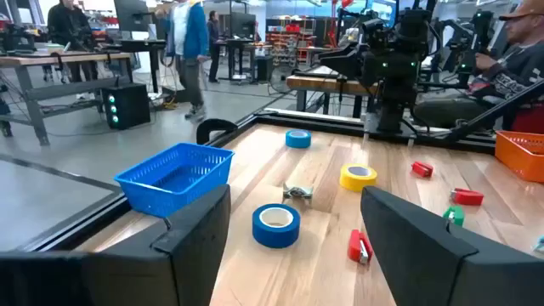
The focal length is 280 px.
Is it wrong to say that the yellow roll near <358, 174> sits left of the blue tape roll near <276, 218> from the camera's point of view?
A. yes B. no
A
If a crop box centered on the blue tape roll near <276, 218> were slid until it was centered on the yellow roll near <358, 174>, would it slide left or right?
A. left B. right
B
